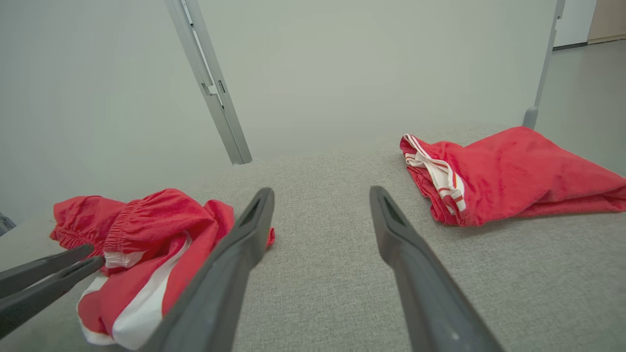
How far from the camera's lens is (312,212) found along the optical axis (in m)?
0.30

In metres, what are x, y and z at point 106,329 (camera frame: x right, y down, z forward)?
(-0.158, 0.119, 0.177)

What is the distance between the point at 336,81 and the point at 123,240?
638 mm

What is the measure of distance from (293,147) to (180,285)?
0.63 meters

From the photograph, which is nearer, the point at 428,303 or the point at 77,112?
the point at 428,303

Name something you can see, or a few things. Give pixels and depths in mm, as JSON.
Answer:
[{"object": "garment", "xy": [450, 176], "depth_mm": 250}]

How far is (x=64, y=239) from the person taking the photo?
0.24 meters

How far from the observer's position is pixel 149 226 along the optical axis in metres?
0.23

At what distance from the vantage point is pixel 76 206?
255 mm

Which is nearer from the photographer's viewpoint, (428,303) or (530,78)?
(428,303)

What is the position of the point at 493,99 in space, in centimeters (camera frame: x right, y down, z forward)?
(57.4, -24.1, 75.7)

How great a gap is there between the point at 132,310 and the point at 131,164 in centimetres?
77.9

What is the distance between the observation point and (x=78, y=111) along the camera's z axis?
0.70 metres

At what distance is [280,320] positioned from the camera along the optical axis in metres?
0.20

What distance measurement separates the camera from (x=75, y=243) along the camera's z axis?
24.7cm

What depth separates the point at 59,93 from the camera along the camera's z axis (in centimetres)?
67.1

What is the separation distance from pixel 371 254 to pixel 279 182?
0.19 meters
